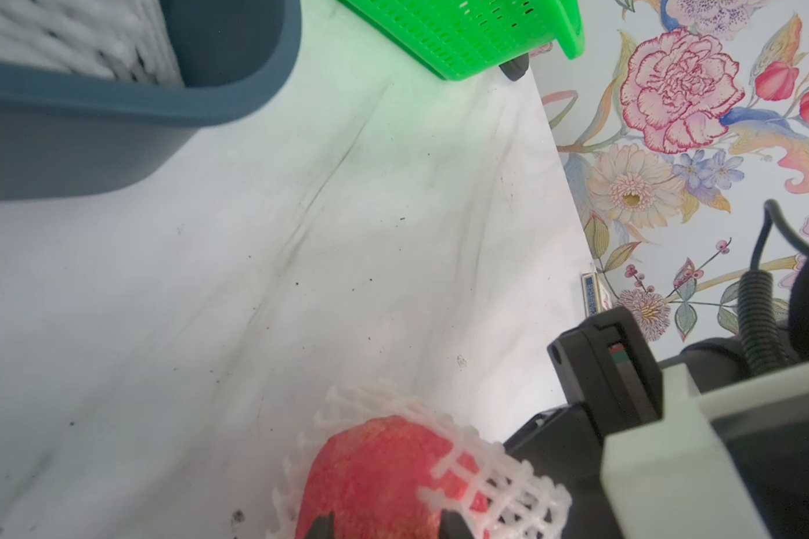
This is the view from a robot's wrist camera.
the green perforated plastic basket at (466, 24) along-axis offset from the gripper tips (centimetres) = 23.8
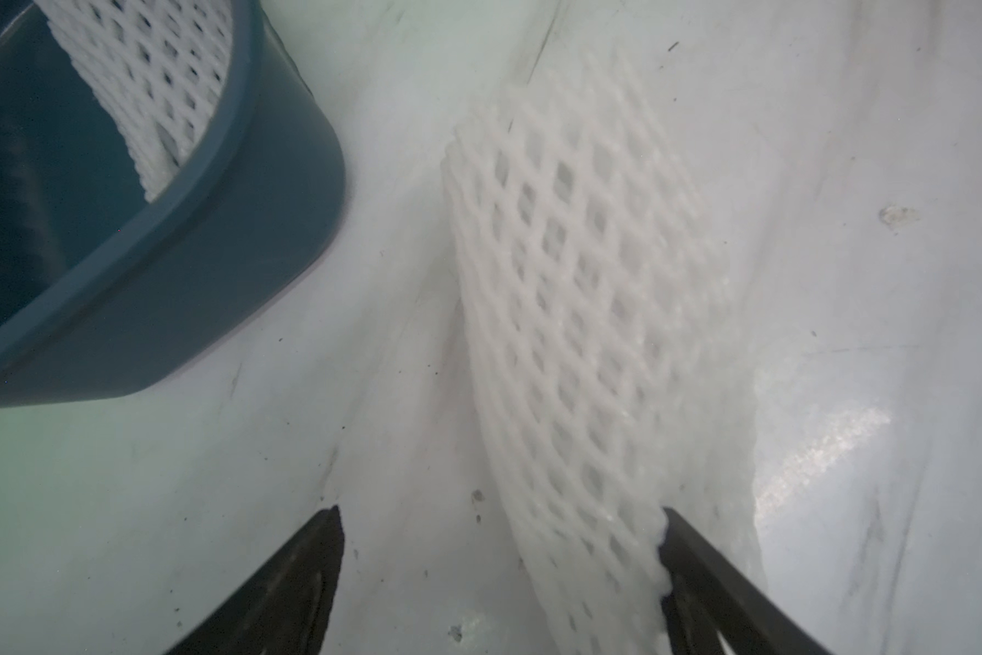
the dark blue bin at (114, 283) along-axis offset from the gripper tips (centimetres) = 2.1
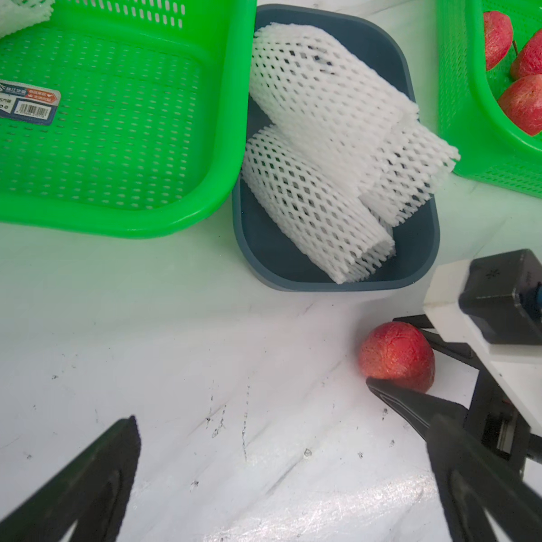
the dark blue plastic tub at (417, 249) along-axis offset from the gripper tips (centimetres) = 16.2
